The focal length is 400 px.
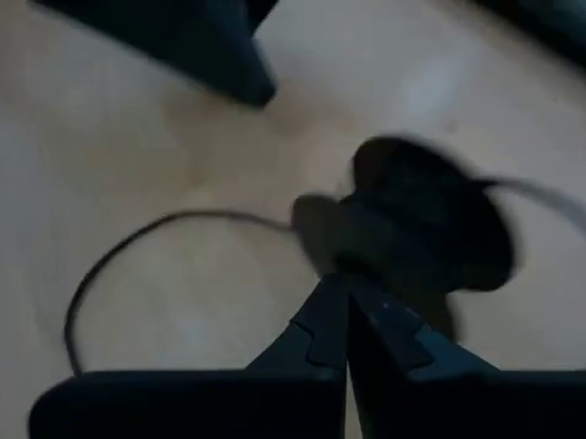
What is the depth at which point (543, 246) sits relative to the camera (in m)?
0.17

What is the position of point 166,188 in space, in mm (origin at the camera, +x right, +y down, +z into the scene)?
(-62, -15, 197)

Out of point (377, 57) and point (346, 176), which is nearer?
point (346, 176)

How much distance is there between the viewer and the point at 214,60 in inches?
5.31

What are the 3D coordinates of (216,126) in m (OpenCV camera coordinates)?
(-0.041, -0.051, 0.217)

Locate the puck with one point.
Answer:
(426,232)

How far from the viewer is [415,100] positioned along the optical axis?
0.22 meters

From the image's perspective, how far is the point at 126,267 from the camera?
175 mm

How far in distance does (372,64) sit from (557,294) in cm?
16.0

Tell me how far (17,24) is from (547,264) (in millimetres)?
355

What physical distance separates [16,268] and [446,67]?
0.25 meters

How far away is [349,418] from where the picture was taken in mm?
139

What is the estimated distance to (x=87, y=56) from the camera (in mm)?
255

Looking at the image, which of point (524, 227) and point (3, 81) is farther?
point (3, 81)

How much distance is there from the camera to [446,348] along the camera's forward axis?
2.53 inches

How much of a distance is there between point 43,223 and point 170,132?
76mm

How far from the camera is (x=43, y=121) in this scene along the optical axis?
0.743 feet

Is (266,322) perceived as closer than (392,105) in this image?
Yes
